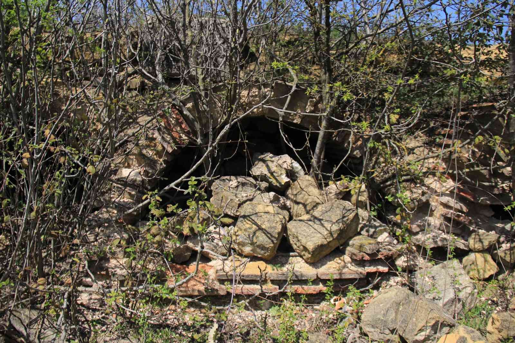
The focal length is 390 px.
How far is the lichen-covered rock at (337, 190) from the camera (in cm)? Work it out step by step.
Edges: (323, 191), (349, 187)
Actual size: about 32.2 cm
Size in pixels = sqrt((349 - 323)^2 + (191 - 187)^2) = 26 px
Distance = focal length * actual size / size in pixels = 390 * 32.2 / 26 = 483.0 cm
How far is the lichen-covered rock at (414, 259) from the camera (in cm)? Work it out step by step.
Edges: (394, 261), (428, 261)
Actual size: about 38.9 cm
Size in pixels = 428 - 394 = 34 px
Distance = focal length * actual size / size in pixels = 390 * 38.9 / 34 = 446.2 cm
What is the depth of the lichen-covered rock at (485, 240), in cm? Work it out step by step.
Edges: (468, 242), (499, 236)
Actual size: about 37.2 cm
Size in pixels = sqrt((499 - 468)^2 + (242 - 236)^2) = 32 px
Distance = focal length * actual size / size in pixels = 390 * 37.2 / 32 = 453.4 cm
